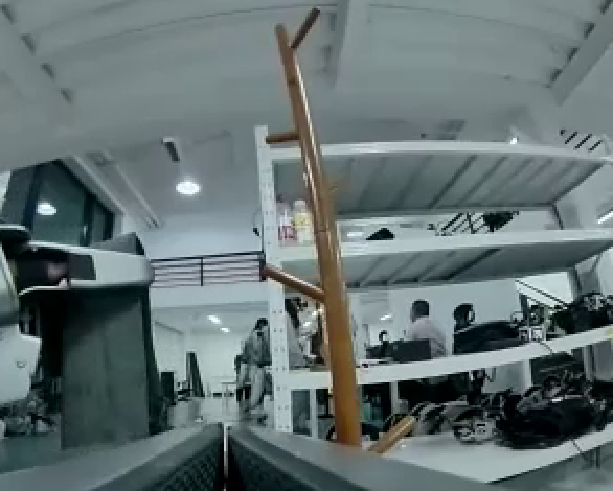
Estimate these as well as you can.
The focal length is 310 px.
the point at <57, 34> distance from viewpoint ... 1.4 m
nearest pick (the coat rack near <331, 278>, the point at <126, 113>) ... The coat rack near <331, 278>
